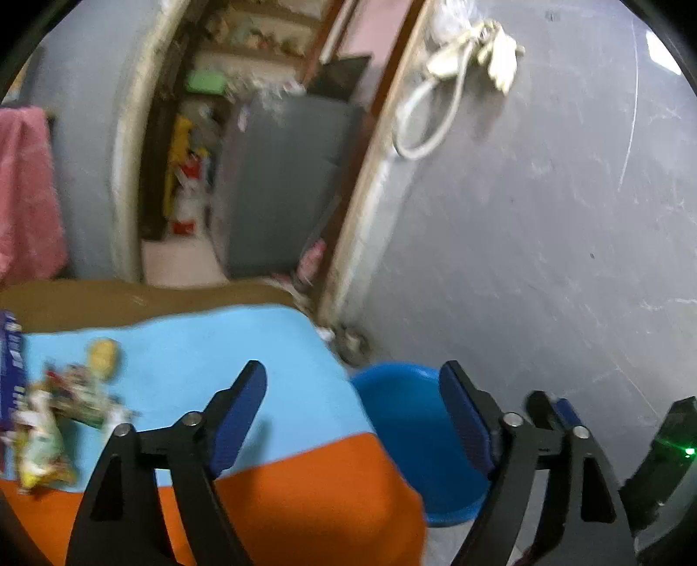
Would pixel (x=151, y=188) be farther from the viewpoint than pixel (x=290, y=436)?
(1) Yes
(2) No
1
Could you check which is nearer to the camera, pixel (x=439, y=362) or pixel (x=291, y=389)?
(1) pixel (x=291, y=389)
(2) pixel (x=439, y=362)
1
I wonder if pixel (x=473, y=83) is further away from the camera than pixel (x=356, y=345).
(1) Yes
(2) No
2
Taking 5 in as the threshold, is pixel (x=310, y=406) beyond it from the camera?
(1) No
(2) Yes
2
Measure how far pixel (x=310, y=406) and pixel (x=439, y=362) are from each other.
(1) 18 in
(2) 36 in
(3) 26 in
3
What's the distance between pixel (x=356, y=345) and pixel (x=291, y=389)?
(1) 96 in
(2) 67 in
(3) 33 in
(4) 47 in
3
